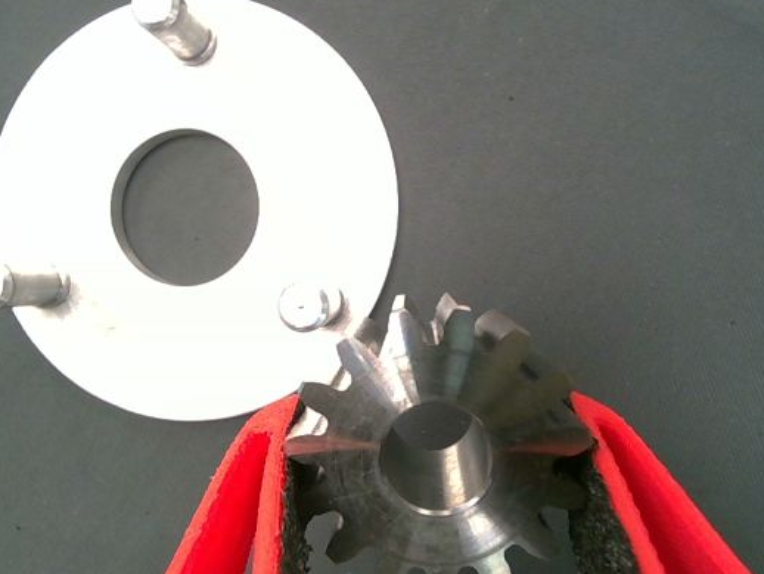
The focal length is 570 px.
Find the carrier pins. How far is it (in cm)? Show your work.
Position in the image: (304, 306)
Endpoints: (311, 281), (311, 331)
Apparent span = 331 - 281 = 50 px
Actual span ~ 1.3 cm
Distance from the camera = focal length * actual span / apparent span = 570 * 1.3 / 50 = 14.8 cm
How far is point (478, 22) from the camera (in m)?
0.18
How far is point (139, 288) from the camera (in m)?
0.18
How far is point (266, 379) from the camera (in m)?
0.18
